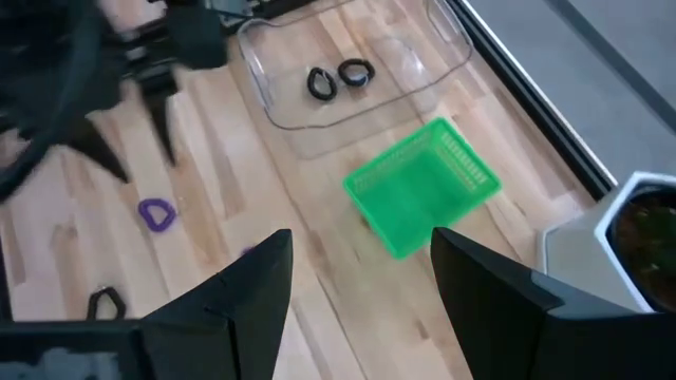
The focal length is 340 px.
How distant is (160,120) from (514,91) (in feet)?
1.523

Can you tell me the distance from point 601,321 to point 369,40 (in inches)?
21.73

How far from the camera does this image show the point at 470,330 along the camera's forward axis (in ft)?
0.272

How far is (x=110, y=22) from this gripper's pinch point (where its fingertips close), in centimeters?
19.4

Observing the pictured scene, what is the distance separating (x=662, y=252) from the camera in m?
0.279

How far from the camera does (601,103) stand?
1.440m

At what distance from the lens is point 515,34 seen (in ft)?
5.170

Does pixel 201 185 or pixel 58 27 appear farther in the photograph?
pixel 201 185

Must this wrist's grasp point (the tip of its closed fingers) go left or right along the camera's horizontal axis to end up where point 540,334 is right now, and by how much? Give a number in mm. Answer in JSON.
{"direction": "right", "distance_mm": 25}

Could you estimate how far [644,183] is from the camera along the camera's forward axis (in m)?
0.308

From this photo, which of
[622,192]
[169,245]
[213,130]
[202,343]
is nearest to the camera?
[202,343]

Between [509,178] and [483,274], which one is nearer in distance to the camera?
[483,274]

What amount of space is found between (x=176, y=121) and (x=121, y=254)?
200mm

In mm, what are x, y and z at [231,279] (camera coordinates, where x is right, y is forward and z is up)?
(-22, 71, -19)

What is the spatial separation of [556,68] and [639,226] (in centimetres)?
150.1

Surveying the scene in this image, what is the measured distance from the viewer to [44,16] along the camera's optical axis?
0.190m

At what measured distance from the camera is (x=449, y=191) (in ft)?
1.478

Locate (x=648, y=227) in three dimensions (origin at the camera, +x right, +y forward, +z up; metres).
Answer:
(0.275, 0.300, -0.034)

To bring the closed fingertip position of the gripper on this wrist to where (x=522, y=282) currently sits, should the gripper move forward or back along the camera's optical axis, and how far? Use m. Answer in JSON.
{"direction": "back", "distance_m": 0.040}

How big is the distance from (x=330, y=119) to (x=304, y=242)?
0.589 ft

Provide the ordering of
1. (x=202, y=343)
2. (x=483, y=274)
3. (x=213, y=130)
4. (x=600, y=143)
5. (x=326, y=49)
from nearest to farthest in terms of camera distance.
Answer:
(x=202, y=343)
(x=483, y=274)
(x=213, y=130)
(x=326, y=49)
(x=600, y=143)

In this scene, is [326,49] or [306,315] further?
[326,49]

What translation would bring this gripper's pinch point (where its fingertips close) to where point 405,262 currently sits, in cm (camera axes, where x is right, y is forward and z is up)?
(7.4, 31.7, -7.3)

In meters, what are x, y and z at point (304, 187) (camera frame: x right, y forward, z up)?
(-0.043, 0.464, 0.002)

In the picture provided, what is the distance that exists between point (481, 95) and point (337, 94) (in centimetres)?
21.0

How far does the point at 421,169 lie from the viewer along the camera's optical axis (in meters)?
0.462

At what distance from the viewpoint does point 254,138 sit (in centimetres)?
49.1
